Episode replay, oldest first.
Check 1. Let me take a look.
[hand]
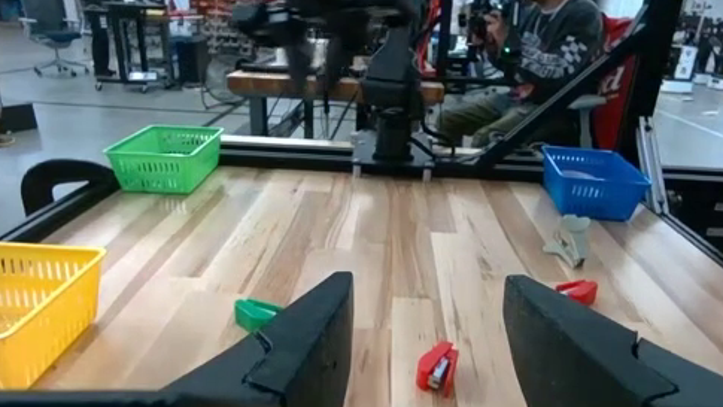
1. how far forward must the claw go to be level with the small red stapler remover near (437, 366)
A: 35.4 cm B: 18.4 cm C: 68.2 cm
B
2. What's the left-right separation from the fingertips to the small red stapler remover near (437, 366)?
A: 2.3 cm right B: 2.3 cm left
A
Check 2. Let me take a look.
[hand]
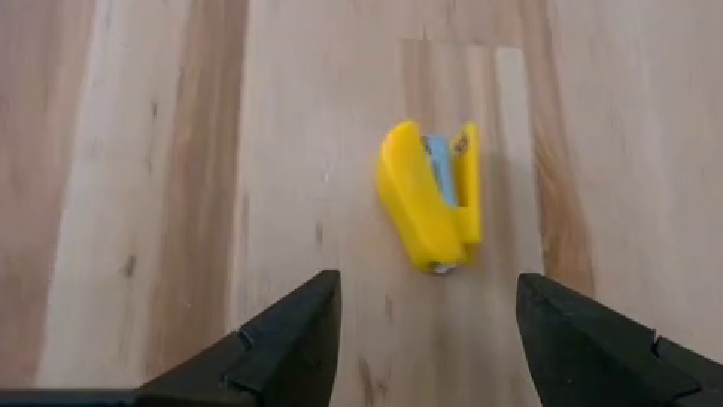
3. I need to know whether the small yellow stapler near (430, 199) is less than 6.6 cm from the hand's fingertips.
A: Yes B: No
A
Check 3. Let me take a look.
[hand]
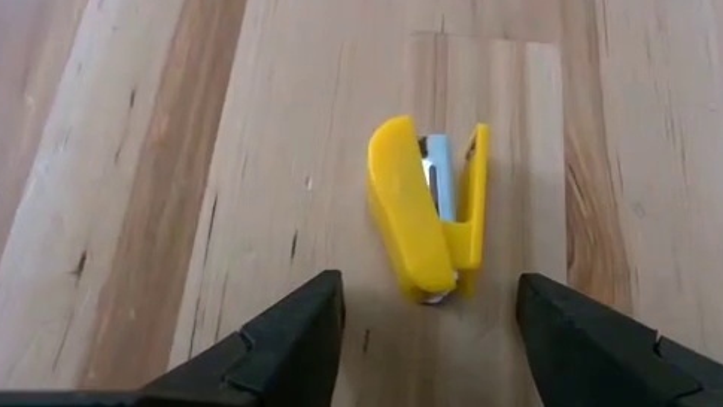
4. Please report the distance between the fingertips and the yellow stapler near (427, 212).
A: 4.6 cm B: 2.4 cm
B
